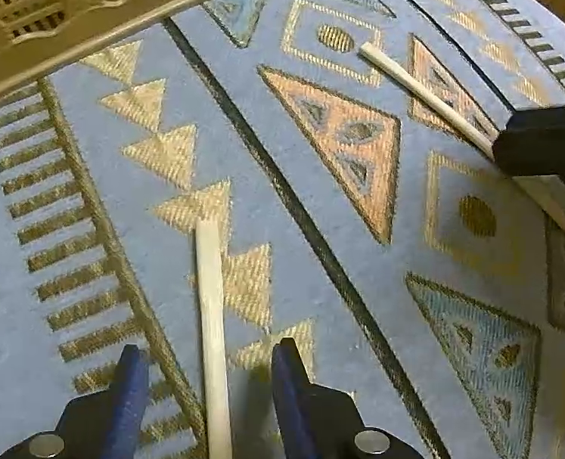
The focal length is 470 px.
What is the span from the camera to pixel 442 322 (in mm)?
150

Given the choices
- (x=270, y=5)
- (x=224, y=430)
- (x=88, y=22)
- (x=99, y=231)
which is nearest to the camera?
(x=224, y=430)

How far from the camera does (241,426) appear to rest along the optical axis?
12.4 centimetres

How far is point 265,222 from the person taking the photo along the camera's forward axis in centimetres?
15.4

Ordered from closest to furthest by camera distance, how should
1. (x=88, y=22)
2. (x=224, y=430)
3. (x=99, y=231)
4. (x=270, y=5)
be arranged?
(x=224, y=430) → (x=99, y=231) → (x=88, y=22) → (x=270, y=5)

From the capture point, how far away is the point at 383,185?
6.68 inches

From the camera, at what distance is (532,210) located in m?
0.180

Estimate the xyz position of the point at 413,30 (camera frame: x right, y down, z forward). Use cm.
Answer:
(6.9, -10.0, 21.7)

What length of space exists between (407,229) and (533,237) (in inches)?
2.42

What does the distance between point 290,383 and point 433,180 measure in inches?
4.24

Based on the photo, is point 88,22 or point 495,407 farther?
point 88,22

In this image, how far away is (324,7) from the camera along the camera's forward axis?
212mm

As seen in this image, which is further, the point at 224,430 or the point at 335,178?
the point at 335,178

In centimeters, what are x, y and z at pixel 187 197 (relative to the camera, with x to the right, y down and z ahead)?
(-3.1, -1.1, 15.3)

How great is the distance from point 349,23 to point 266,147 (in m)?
0.090

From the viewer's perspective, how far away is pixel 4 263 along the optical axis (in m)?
0.131

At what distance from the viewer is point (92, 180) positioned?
0.150 meters

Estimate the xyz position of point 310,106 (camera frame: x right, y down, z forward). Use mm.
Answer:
(12, -48, 180)

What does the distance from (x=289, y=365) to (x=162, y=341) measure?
4.4 centimetres

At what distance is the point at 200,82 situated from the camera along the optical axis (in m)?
0.176

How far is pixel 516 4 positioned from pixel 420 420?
0.271 meters

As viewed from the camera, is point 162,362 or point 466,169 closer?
point 162,362

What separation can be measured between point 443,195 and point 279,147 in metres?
0.066
